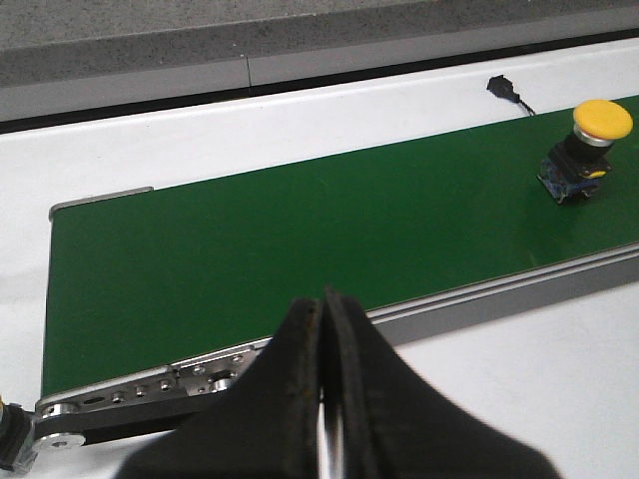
The spot at (335, 302) lies at roughly 10.6 centimetres from the camera.
The spot at (264, 53) lies at roughly 53.0 centimetres from the camera.
The spot at (410, 128) lies at roughly 53.8 centimetres from the camera.
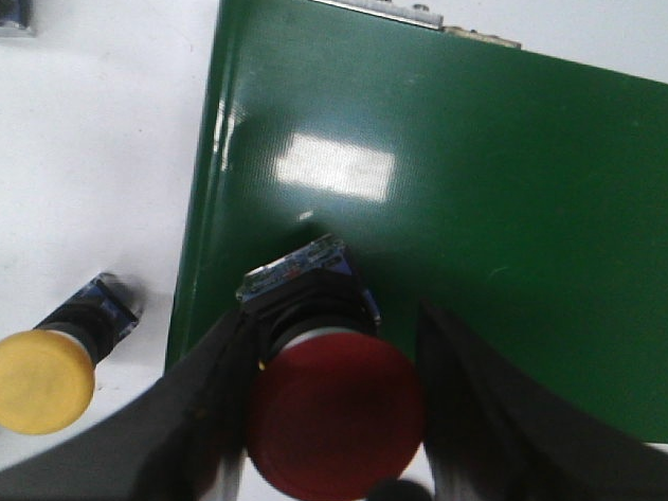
The spot at (106, 100) lies at roughly 23.7 centimetres from the camera.
The spot at (375, 103) lies at roughly 18.7 centimetres from the camera.
The spot at (133, 453) lies at roughly 6.5 centimetres from the camera.
